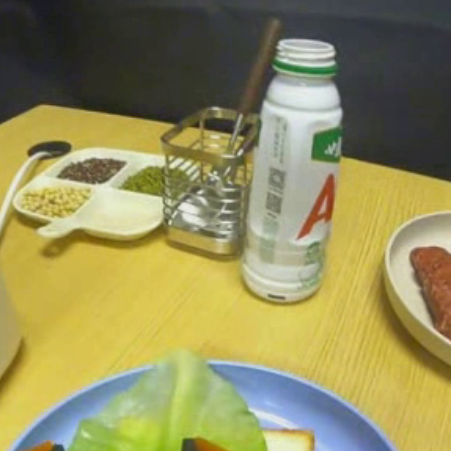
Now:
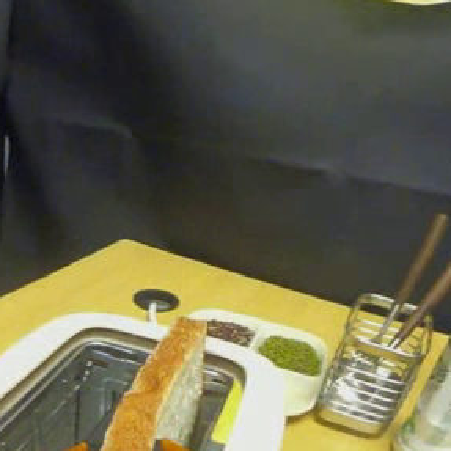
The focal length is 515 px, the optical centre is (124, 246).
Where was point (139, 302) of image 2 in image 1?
[29, 153]
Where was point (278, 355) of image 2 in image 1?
[145, 182]
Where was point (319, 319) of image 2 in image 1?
[212, 157]
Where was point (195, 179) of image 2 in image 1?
[94, 44]
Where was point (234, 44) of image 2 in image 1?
out of view
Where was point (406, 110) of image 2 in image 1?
out of view
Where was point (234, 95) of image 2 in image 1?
out of view
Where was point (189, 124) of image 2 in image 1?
out of view
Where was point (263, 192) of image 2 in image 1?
[155, 44]
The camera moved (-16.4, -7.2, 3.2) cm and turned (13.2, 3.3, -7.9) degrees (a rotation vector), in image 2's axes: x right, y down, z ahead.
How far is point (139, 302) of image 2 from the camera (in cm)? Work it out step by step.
Match in image 1: (29, 153)
Lens distortion: too large to triangulate
Depth by eye ≈ 61.1 cm
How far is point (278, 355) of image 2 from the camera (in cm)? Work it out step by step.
Match in image 1: (145, 182)
Lens distortion: too large to triangulate
Depth by eye ≈ 48.6 cm
